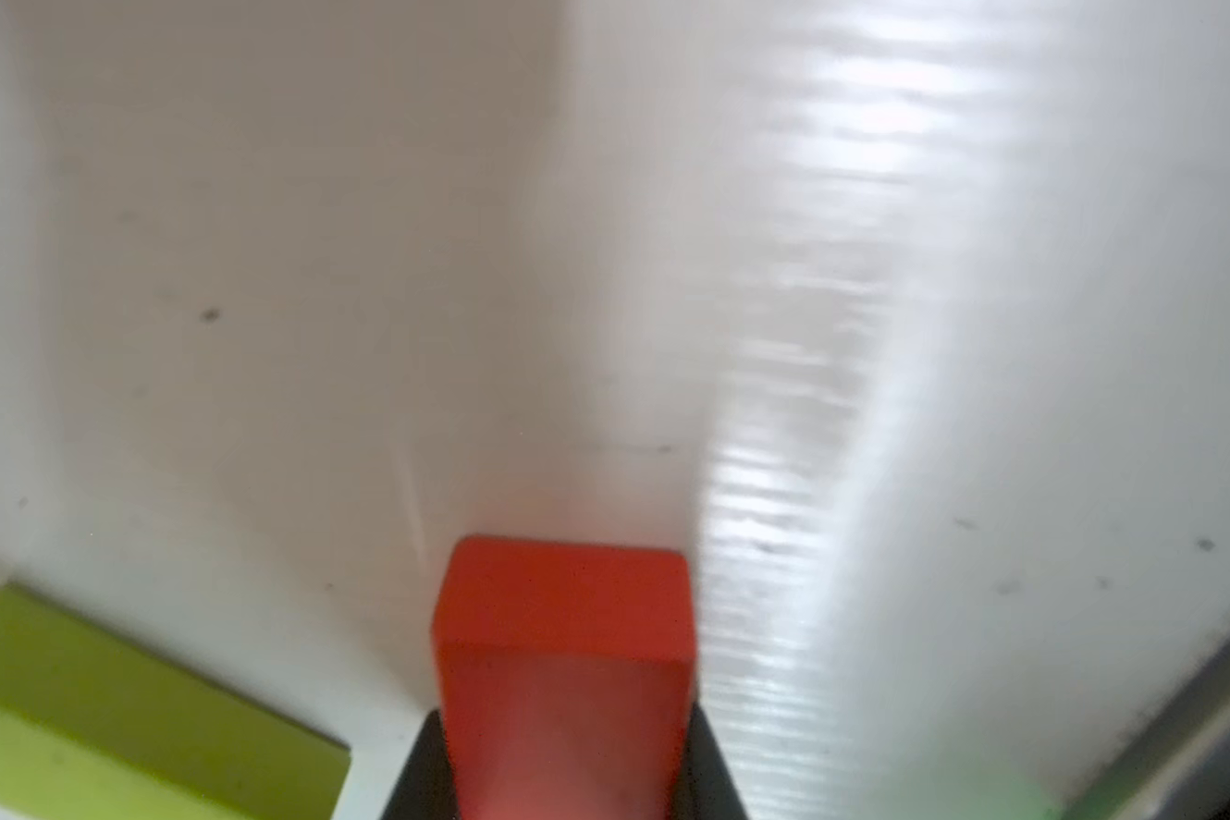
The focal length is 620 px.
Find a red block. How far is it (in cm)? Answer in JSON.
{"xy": [565, 639], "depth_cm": 7.0}
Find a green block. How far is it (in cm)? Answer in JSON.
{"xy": [47, 719], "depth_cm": 9.0}
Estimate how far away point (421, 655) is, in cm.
9.3
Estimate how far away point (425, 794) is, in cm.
7.7
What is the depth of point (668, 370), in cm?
6.7
